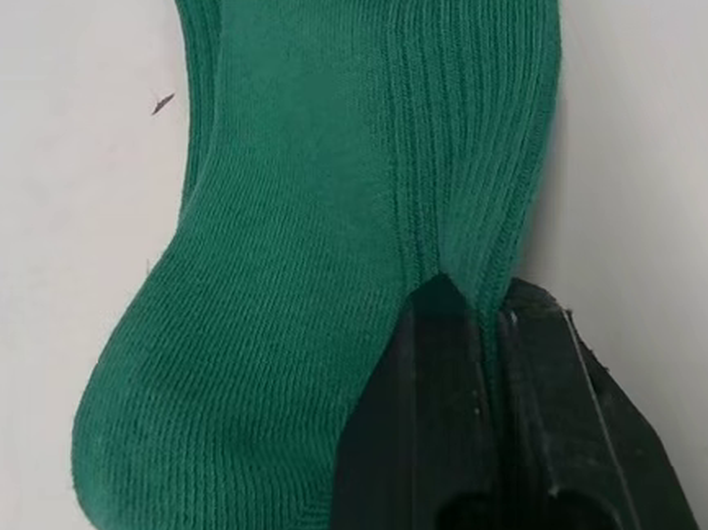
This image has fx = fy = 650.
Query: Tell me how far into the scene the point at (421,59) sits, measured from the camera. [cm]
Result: ~10.7 cm
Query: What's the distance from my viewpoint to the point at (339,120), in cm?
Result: ~11.4 cm
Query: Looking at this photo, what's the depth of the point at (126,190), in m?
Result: ~0.149 m
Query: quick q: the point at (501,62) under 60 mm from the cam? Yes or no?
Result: no
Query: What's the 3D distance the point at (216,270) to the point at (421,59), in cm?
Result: ~4.9 cm
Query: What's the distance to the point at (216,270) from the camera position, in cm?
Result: ~10.9 cm
